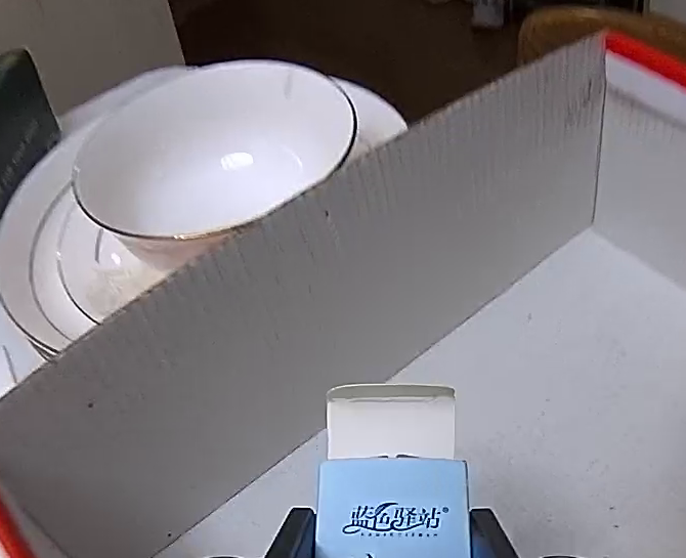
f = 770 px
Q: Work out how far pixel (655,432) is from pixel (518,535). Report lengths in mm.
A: ~71 millimeters.
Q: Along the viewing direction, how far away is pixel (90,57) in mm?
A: ~1183 millimeters.
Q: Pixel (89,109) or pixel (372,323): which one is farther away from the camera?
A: Pixel (89,109).
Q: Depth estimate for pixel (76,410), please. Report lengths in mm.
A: ~214 millimeters.
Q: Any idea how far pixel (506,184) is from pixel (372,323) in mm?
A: ~77 millimeters.
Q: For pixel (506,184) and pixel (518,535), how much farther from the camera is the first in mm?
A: ~41 millimeters.
